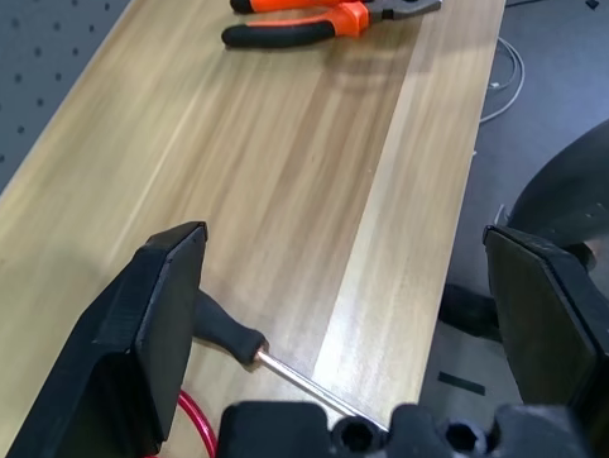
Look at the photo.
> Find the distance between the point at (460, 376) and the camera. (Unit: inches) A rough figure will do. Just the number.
31
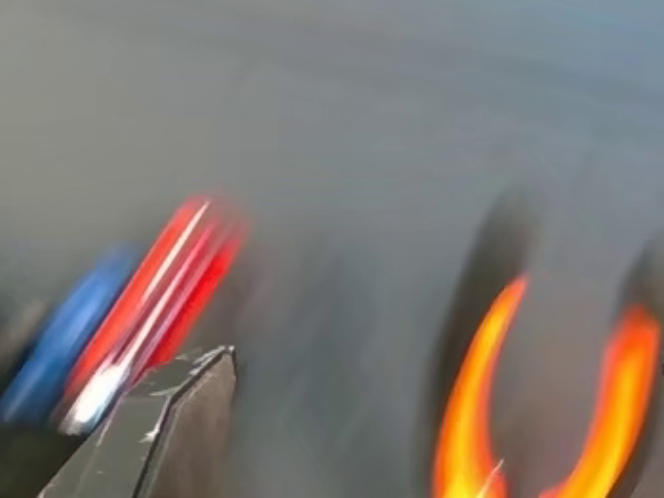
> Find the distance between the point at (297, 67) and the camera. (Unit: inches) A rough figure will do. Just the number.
10
